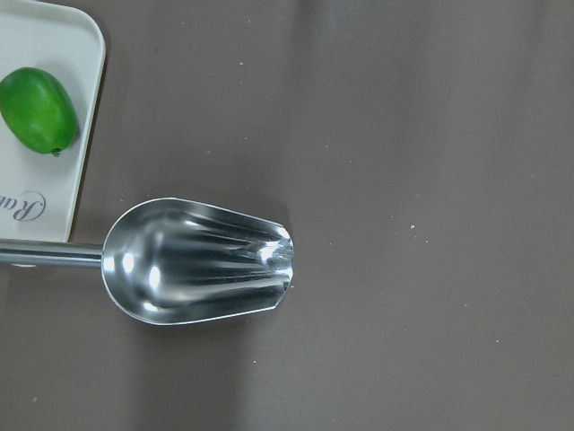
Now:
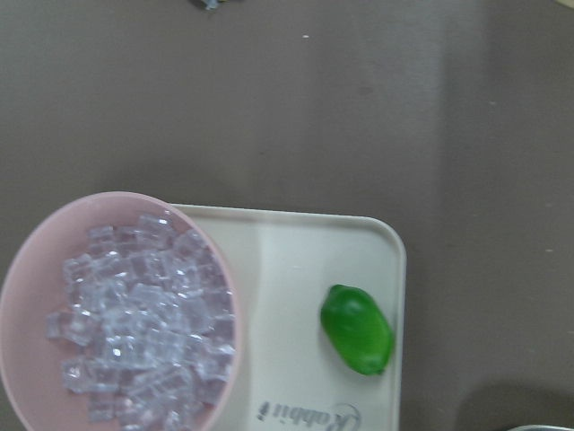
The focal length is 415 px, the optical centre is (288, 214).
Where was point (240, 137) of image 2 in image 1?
out of view
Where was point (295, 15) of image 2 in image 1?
out of view
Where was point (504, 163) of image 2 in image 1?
out of view
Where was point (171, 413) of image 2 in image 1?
out of view
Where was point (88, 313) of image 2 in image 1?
out of view
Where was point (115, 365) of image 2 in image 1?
out of view
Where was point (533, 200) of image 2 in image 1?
[233, 14]
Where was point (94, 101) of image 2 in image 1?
out of view
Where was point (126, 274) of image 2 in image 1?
out of view
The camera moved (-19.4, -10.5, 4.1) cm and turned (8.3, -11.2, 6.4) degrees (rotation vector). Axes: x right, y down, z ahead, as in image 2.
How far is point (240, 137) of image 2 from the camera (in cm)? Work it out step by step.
Match in image 1: out of view, so can't triangulate
Estimated depth ≈ 40.9 cm
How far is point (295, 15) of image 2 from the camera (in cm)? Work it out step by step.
Match in image 1: out of view, so can't triangulate
Estimated depth ≈ 41.3 cm
